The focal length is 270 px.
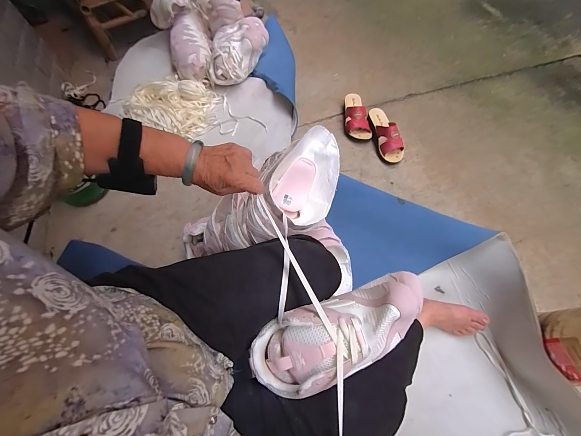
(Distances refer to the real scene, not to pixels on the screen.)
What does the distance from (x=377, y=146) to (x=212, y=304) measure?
0.807m

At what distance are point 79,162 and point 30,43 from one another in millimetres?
1130

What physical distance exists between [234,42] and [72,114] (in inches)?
35.96

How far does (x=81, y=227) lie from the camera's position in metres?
0.853

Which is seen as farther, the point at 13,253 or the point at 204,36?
the point at 204,36

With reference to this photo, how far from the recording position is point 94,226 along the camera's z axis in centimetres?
86.0

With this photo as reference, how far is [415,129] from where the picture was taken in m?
1.018

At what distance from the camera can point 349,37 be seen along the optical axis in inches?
49.32

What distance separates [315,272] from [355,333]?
0.102 m

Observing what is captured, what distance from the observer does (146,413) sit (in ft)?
0.618

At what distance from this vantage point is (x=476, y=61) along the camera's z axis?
1.161 m

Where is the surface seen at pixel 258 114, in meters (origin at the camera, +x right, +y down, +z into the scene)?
(-0.119, -0.387, 1.023)

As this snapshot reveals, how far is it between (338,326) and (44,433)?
288 millimetres

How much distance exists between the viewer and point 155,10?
106.8 centimetres

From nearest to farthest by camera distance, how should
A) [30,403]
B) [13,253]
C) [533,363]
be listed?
[30,403], [13,253], [533,363]

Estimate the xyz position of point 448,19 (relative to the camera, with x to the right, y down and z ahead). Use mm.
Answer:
(747, -939, 1288)

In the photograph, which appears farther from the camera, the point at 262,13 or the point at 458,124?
the point at 262,13

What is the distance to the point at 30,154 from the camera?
25.8 cm

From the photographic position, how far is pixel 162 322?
306mm

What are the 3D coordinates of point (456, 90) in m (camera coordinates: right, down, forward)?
(0.669, -0.513, 1.097)

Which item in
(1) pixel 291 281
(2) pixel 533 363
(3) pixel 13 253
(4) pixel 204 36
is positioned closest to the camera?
(3) pixel 13 253

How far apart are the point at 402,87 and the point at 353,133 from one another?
34.1 cm
